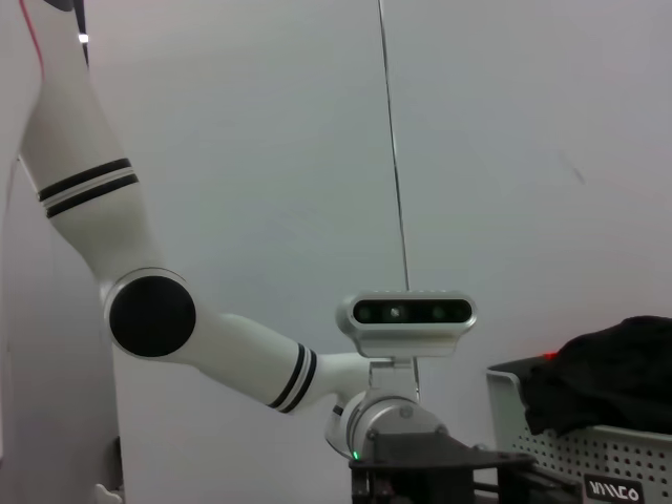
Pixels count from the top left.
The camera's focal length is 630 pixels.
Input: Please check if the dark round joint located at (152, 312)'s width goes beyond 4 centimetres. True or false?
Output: true
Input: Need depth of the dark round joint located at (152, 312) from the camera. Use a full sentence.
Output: The dark round joint located at (152, 312) appears at a camera distance of 47.5 centimetres.
